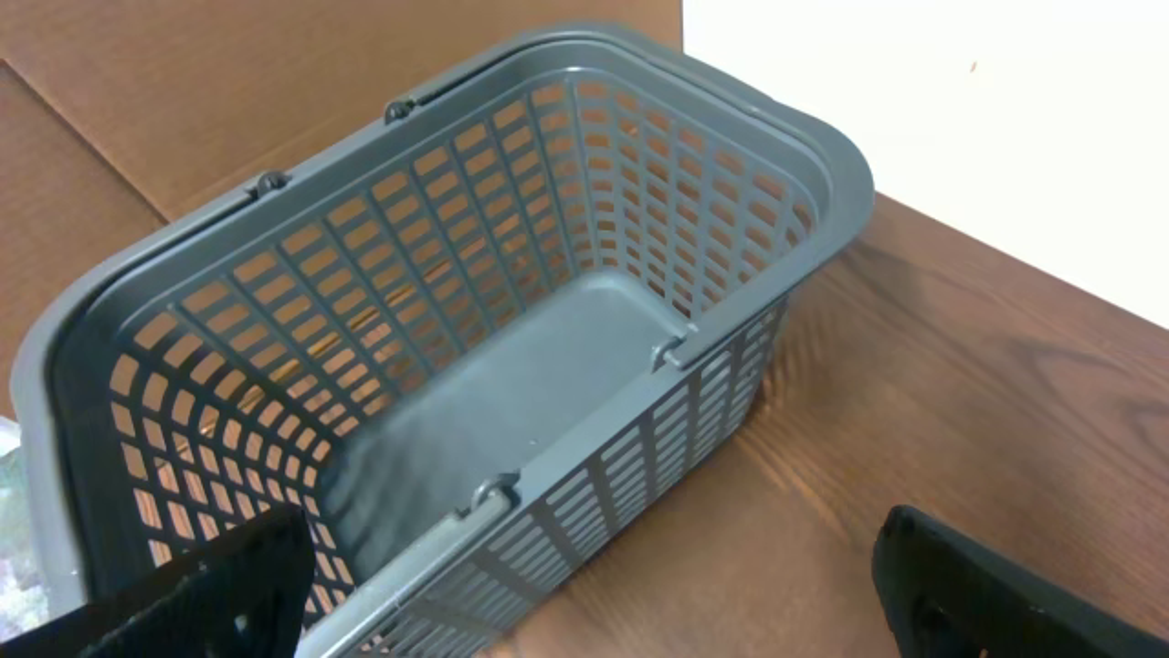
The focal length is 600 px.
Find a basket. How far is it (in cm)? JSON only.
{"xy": [768, 127], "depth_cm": 35.2}
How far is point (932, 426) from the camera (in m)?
0.508
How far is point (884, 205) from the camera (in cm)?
65.9
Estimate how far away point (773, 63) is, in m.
0.683
